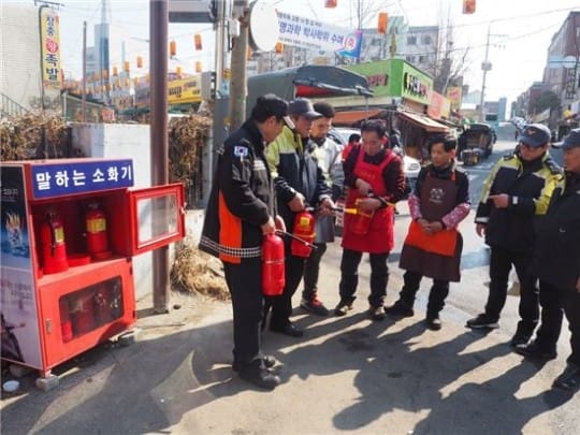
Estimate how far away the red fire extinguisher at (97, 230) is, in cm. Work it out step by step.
Endpoints: (94, 201), (98, 259)
Real size ≈ 41.0 cm
Apparent size = √((98 - 94)² + (259 - 201)²) = 58 px
Focal length ≈ 450 px
Depth = focal length × real size / apparent size = 450 × 41.0 / 58 = 318.1 cm
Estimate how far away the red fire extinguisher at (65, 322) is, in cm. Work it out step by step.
Endpoints: (63, 296), (68, 341)
Real size ≈ 28.5 cm
Apparent size = √((68 - 63)² + (341 - 296)²) = 45 px
Depth = focal length × real size / apparent size = 450 × 28.5 / 45 = 285.0 cm
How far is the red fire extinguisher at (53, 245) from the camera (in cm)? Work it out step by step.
Endpoints: (48, 208), (56, 273)
Real size ≈ 40.3 cm
Apparent size = √((56 - 48)² + (273 - 208)²) = 65 px
Depth = focal length × real size / apparent size = 450 × 40.3 / 65 = 279.0 cm
